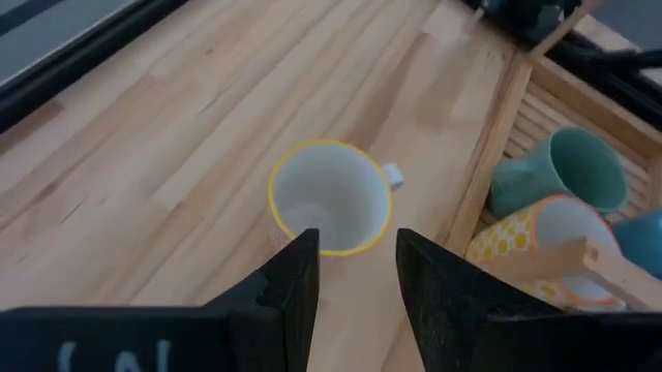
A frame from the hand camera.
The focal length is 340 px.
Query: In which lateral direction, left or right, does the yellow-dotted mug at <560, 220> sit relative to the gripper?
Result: Right, that's it.
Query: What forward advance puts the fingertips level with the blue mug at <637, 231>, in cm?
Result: 19.1 cm in the pointing direction.
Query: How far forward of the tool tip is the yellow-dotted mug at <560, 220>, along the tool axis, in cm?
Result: Around 15.7 cm forward.
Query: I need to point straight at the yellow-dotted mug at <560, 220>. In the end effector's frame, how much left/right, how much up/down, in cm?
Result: Move 17.9 cm right and 6.4 cm down.
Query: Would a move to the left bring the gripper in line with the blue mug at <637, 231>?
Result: Nope.
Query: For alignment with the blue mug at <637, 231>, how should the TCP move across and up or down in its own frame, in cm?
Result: It's 28.3 cm right and 9.3 cm down in the gripper's frame.
